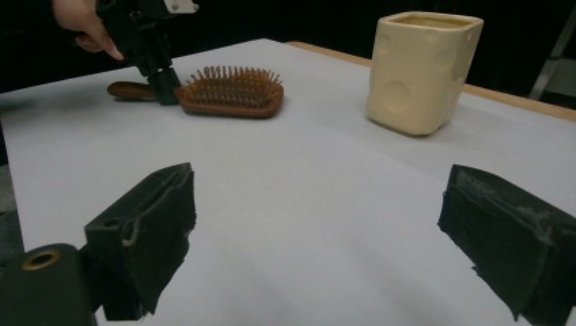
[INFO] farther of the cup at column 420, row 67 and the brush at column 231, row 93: the brush
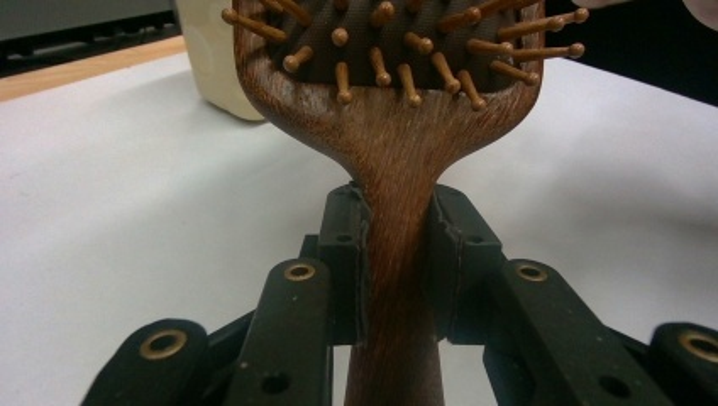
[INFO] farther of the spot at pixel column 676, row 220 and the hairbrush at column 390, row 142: the spot at pixel column 676, row 220
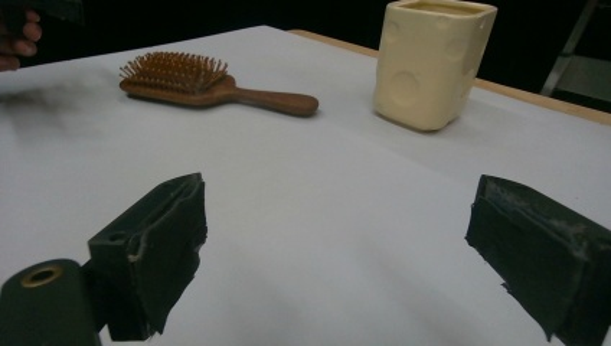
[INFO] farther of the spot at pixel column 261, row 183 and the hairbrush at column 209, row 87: the hairbrush at column 209, row 87
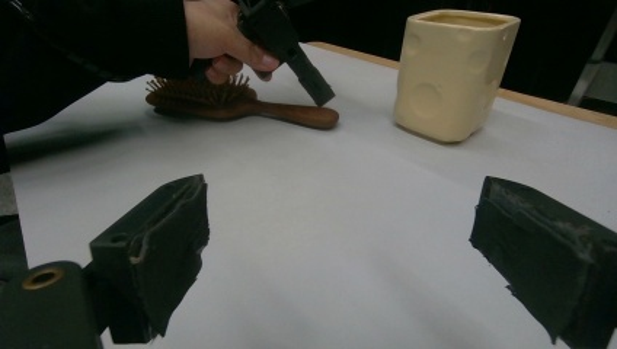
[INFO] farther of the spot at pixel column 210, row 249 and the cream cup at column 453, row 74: the cream cup at column 453, row 74
